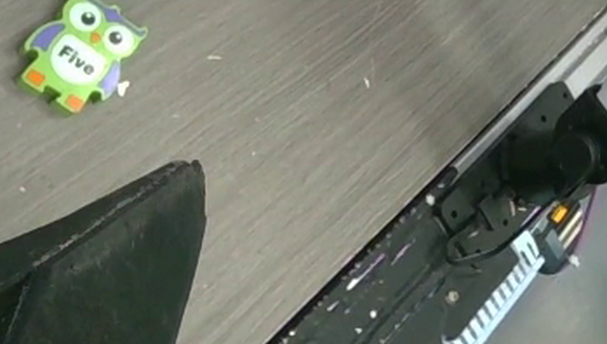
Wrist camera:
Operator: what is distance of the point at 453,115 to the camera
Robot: 631 millimetres
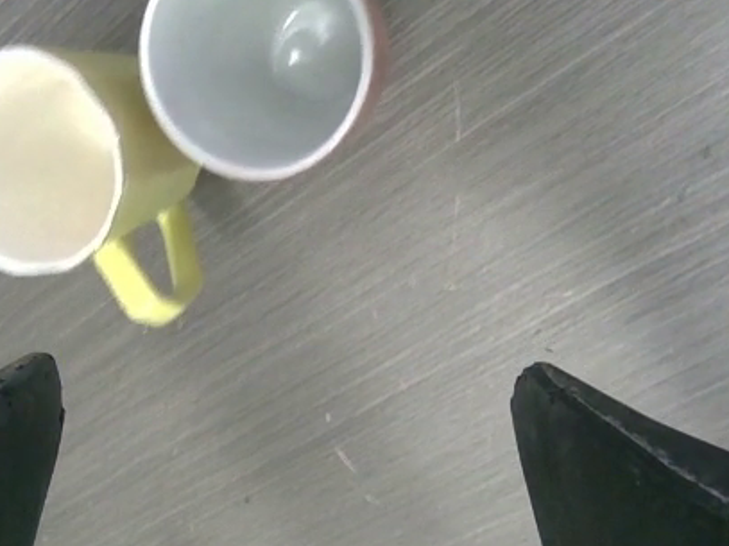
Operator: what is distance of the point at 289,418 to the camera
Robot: 408 millimetres
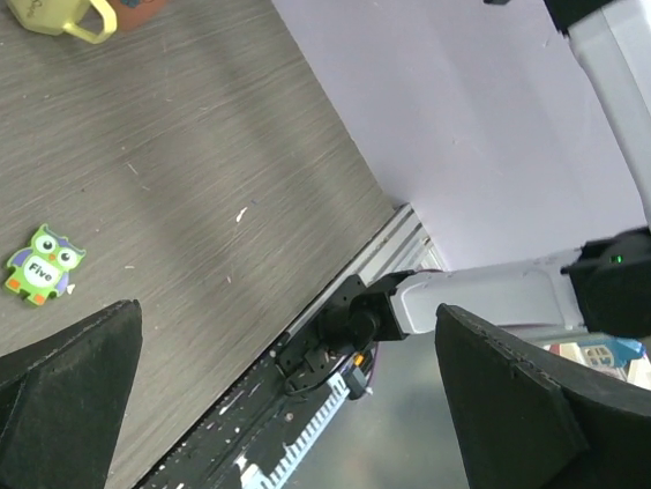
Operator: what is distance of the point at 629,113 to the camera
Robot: 372 millimetres
